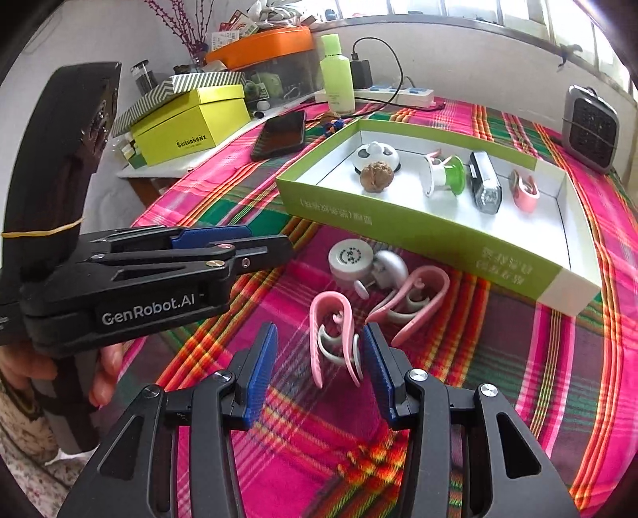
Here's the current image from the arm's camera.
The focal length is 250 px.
From where the camera sits, does point (489,275) lie nearer than point (130,195)?
A: No
B: Yes
B
Please report the distance between the lens and point (428,207).
A: 0.349 meters
B: 0.089 meters
C: 0.176 meters
C
Give me the depth of point (288,86).
A: 0.264 meters
B: 0.507 meters
B
